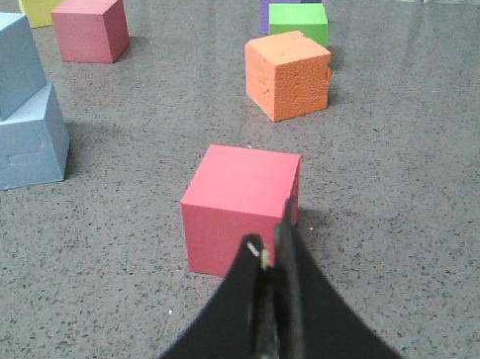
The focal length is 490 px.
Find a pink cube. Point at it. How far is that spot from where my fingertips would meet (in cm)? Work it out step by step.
Where the fingertips would meet: pixel (275, 270), depth ≈ 11.7 cm
Pink cube: pixel (89, 22), depth ≈ 54.3 cm
Ahead = object depth - fingertip depth = 54.3 - 11.7 = 42.6 cm
Right of the fingertips ≈ -19.5 cm
Down from the fingertips ≈ -15.9 cm
Straight-line distance = sqrt(ahead^2 + right^2 + down^2) = sqrt(42.6^2 + (-19.5)^2 + (-15.9)^2) = 49.5 cm
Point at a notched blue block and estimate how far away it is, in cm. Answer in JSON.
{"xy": [21, 150], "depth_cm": 37.1}
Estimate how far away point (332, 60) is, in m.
0.58
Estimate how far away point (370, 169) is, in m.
0.40
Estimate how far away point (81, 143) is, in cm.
43.8
